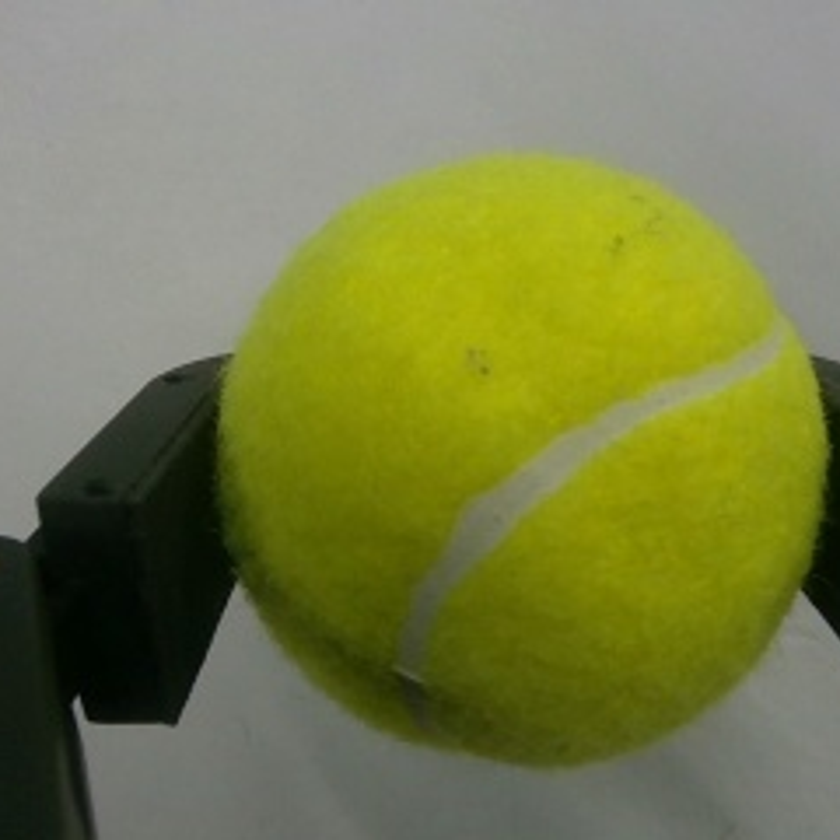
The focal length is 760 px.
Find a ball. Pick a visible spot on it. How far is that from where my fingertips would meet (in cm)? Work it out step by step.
Where the fingertips would meet: pixel (510, 463), depth ~ 11.2 cm
Ball: pixel (523, 460), depth ~ 6.4 cm
Ahead = object depth - fingertip depth = 6.4 - 11.2 = -4.8 cm
Right of the fingertips ~ -0.3 cm
Down from the fingertips ~ -0.3 cm
Distance = sqrt(ahead**2 + right**2 + down**2) = sqrt((-4.8)**2 + (-0.3)**2 + (-0.3)**2) = 4.8 cm
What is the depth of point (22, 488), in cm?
16.2
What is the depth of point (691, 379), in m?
0.067
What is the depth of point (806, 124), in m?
0.183
